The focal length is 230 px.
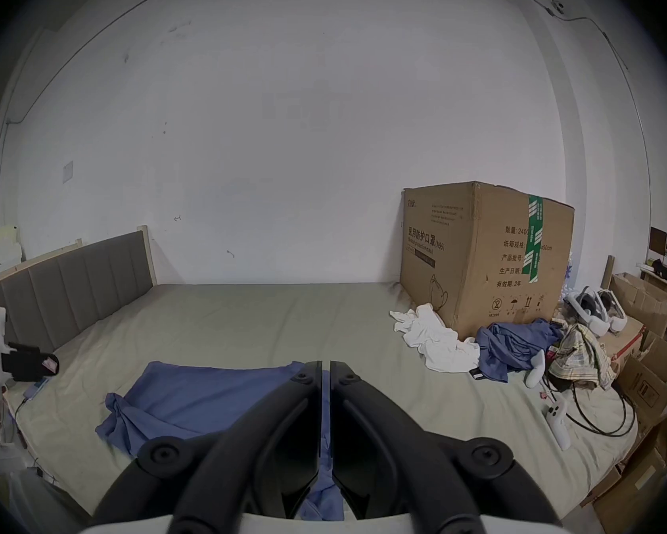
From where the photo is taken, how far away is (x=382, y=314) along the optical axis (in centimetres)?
84.5

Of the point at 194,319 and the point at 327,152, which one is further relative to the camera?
the point at 327,152

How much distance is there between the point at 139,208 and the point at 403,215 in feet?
5.219

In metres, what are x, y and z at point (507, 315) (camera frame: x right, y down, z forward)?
(0.584, 0.158, 0.598)

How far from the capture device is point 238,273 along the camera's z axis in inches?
46.75

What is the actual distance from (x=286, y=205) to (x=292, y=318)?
58.6cm

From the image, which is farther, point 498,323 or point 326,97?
point 326,97

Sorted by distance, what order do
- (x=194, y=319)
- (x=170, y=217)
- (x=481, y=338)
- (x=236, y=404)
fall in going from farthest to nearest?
(x=170, y=217) > (x=194, y=319) > (x=481, y=338) > (x=236, y=404)

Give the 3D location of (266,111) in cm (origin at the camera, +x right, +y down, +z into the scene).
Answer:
(-33.6, -80.3, 95.4)

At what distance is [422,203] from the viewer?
0.868 meters

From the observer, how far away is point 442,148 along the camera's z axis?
102.7 cm

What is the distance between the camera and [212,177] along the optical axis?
1038 mm

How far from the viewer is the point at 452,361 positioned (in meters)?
0.518

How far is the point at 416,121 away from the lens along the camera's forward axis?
98.5 cm

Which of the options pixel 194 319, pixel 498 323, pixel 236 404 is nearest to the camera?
pixel 236 404

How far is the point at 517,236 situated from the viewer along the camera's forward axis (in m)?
0.527

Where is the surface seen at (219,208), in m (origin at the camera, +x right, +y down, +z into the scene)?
(-0.608, -0.320, 1.087)

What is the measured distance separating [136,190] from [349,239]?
1.384 meters

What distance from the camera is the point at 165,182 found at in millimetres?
1021

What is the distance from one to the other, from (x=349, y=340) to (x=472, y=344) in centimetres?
37.1

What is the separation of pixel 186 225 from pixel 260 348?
0.920m

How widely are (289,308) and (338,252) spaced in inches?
16.75

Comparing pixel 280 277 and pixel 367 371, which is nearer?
pixel 367 371
